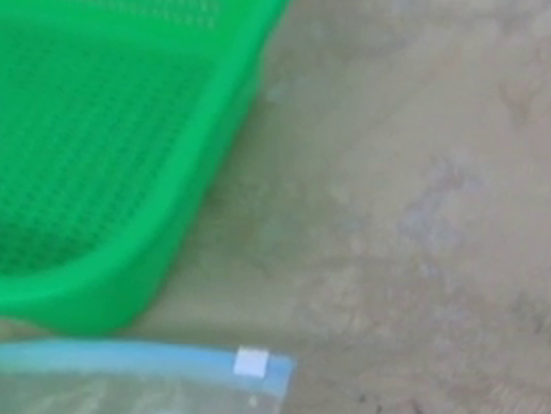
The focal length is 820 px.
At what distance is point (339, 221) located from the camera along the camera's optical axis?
41.6 cm

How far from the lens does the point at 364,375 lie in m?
0.361

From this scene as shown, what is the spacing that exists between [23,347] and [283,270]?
0.417 ft

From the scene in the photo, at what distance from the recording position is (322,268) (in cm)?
39.9

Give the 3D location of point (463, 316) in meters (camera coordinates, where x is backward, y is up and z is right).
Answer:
(-0.375, -0.051, 0.088)

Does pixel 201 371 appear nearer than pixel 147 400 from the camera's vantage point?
Yes

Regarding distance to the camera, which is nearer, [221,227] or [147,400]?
[147,400]

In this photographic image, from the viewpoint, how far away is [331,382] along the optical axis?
36.2cm

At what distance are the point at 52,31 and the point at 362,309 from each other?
0.902ft

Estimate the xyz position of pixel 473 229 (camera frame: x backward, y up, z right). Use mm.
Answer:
(-404, -12, 99)

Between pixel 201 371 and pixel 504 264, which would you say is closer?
pixel 201 371

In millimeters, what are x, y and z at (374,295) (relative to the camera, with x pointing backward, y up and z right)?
(-387, -43, 48)

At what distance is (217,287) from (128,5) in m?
0.196

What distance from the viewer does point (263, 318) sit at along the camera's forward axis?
15.16 inches

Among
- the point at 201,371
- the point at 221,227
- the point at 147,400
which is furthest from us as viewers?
the point at 221,227

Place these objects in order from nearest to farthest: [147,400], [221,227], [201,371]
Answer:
[201,371] < [147,400] < [221,227]

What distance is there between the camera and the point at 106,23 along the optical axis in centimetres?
51.3

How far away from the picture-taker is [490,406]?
1.136ft

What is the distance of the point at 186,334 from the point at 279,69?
0.179 meters

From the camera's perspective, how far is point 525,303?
0.375 m

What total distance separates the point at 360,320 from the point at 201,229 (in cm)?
9.7

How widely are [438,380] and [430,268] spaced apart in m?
0.059

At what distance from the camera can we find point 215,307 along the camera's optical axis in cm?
39.2
